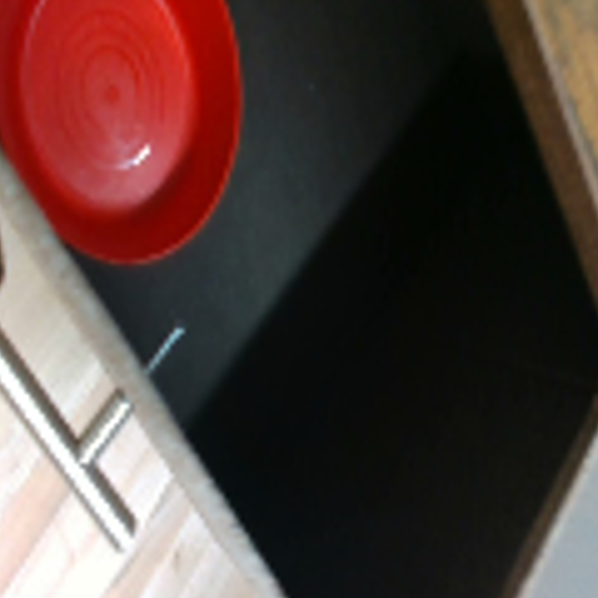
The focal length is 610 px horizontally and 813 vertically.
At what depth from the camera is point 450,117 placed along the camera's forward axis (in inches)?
16.11

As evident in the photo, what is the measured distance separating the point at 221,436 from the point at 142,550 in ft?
0.26

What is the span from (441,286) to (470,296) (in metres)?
0.03

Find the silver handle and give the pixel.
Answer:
[57,441]

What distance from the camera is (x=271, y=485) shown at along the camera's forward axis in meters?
0.36

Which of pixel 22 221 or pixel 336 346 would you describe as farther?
pixel 336 346

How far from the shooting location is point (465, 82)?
0.40m

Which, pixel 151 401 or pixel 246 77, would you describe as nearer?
pixel 151 401

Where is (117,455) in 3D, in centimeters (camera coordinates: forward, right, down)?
(37.7, -11.1, 7.2)

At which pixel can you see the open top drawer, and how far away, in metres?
(381, 356), 0.368 metres

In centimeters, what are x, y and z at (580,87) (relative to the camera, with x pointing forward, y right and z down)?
(19.5, 8.8, -5.0)

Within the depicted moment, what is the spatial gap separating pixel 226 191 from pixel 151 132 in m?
0.05

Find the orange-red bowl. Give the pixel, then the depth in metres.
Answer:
[117,107], 0.330 metres

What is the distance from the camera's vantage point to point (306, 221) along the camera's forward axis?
385 millimetres

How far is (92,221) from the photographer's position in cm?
32.2

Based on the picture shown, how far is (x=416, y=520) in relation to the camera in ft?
0.95

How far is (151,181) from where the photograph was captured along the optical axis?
1.111 feet

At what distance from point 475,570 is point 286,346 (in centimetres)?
16.2

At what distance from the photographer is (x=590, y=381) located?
273mm

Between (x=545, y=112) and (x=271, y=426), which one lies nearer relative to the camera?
(x=545, y=112)
